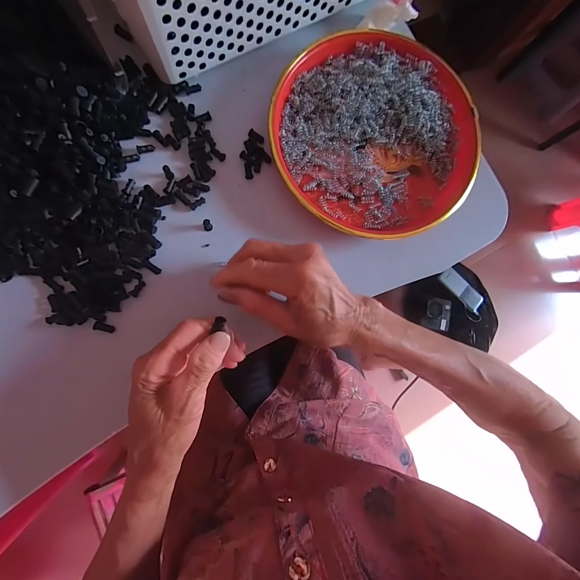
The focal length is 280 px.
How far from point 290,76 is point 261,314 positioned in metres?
0.247

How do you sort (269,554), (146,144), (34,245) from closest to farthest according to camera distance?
(269,554)
(34,245)
(146,144)

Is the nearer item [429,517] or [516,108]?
[429,517]

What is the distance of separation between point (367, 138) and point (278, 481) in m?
0.382

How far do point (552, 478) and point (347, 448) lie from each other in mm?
205

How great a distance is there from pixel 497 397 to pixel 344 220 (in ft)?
0.708

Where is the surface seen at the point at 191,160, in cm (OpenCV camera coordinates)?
(-10.1, -13.2, 29.1)

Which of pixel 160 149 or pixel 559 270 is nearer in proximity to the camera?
pixel 160 149

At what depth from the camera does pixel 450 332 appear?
0.705 meters

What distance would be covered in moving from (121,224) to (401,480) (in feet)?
1.141

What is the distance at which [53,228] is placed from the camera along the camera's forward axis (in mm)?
259

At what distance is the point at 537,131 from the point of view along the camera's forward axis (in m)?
1.320

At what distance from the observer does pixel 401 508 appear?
22.9cm

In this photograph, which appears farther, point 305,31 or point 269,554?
point 305,31

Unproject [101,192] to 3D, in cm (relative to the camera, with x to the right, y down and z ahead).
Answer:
(-18.0, -9.3, 27.1)

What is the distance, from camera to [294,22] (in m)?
0.303

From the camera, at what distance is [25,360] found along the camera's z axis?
251 mm

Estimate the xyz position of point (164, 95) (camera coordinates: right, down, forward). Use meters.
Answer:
(-0.129, -0.200, 0.292)

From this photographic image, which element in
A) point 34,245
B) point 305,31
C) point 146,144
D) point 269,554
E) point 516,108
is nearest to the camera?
point 269,554

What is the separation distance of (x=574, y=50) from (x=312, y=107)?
1545mm

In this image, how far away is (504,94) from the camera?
1.349 metres

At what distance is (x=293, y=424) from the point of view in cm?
39.1

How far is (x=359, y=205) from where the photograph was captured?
0.308 meters
